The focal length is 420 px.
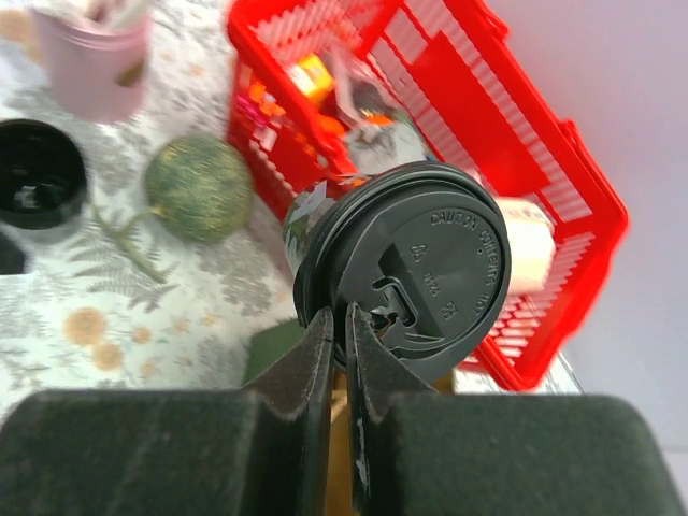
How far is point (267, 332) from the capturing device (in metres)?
0.46

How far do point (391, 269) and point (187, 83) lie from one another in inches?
21.31

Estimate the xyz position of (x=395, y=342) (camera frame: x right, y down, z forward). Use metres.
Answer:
(0.018, 0.029, 0.154)

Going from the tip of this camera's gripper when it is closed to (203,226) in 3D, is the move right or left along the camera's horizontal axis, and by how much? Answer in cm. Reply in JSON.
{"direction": "left", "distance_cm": 14.6}

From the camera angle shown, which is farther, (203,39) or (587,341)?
(587,341)

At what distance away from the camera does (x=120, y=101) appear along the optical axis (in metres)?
0.48

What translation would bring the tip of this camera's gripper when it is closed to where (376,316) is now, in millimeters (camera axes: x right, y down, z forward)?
(13, 0, 0)

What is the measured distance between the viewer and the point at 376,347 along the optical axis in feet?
0.34

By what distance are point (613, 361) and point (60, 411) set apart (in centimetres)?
86.0

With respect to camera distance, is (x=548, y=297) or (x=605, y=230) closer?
(x=548, y=297)

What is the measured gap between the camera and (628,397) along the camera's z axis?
73.6 cm

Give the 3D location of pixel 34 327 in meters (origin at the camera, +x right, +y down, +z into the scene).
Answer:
(-0.321, 0.067, 0.434)

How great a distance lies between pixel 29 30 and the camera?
499 millimetres

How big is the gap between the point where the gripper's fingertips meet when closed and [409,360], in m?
0.03

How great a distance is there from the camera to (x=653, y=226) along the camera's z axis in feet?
1.87

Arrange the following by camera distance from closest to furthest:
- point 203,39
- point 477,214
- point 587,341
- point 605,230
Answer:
point 477,214, point 605,230, point 203,39, point 587,341

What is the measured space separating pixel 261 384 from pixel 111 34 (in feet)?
1.42

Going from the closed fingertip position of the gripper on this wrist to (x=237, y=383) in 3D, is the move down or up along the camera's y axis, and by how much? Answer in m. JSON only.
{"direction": "down", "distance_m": 0.126}

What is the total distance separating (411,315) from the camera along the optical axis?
0.509 feet

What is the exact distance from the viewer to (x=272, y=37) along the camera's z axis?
1.408 ft

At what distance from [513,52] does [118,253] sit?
58.1 cm

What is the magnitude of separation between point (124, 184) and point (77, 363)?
21.2cm

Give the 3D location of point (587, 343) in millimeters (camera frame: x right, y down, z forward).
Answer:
(431, 143, 743)

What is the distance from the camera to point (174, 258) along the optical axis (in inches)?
20.14

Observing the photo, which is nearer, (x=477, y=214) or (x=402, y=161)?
(x=477, y=214)

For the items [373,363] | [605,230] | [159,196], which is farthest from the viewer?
[605,230]

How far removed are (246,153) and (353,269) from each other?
406 millimetres
